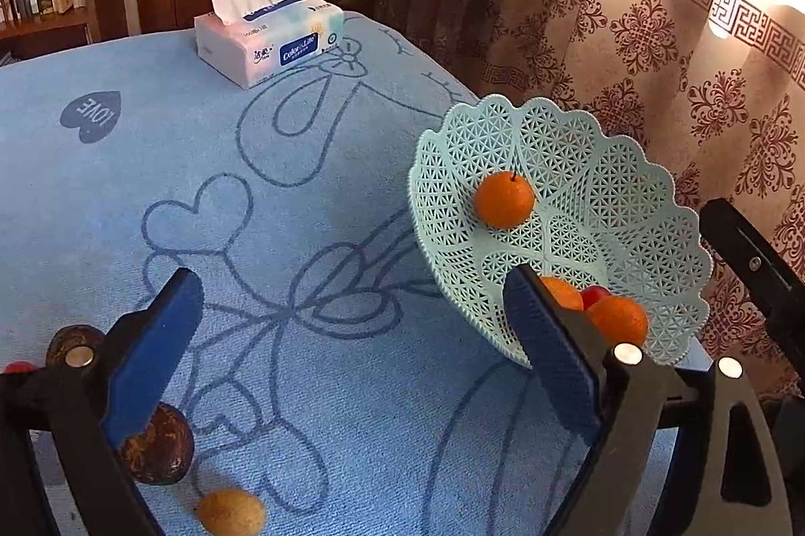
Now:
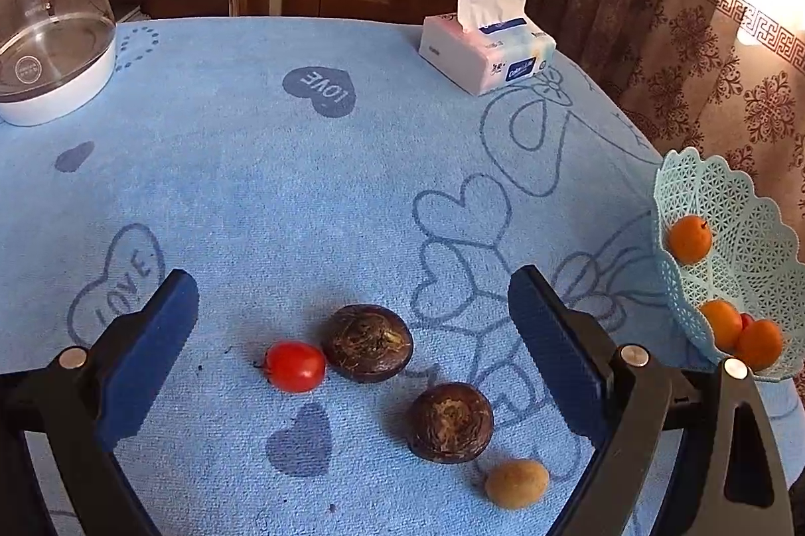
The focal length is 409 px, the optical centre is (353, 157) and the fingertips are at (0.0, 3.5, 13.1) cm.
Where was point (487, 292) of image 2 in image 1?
[208, 303]
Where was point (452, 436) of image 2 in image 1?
[139, 456]
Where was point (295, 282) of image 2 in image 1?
[35, 309]
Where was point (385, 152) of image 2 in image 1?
[128, 170]
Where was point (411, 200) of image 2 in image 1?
[142, 214]
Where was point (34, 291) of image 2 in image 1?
out of view
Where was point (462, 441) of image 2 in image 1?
[147, 463]
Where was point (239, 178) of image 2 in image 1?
[3, 218]
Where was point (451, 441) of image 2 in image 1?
[138, 462]
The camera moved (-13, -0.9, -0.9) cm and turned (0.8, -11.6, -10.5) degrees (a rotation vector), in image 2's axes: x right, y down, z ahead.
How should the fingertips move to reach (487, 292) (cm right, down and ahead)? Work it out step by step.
Match in image 1: (208, 303)
Lens distortion: too large to triangulate
Depth ≈ 22.2 cm
Right of the camera ≈ 7.9 cm
Down from the camera ≈ 7.9 cm
From the fingertips = (right, down, depth) - fingertips = (7.9, 7.9, 22.2) - (0.0, 3.5, 13.1) = (7.9, 4.4, 9.1) cm
If I closed now, would that point be between the fingertips? no
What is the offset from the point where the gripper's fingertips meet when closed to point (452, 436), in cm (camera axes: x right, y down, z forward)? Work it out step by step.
Match in image 1: (139, 456)
Lens distortion: too large to triangulate
Depth ≈ 14.2 cm
Right of the camera ≈ 4.3 cm
Down from the camera ≈ 12.0 cm
From the fingertips = (right, down, depth) - fingertips = (4.3, 12.0, 14.2) - (0.0, 3.5, 13.1) = (4.3, 8.5, 1.1) cm
If I closed now, would that point be between the fingertips? no
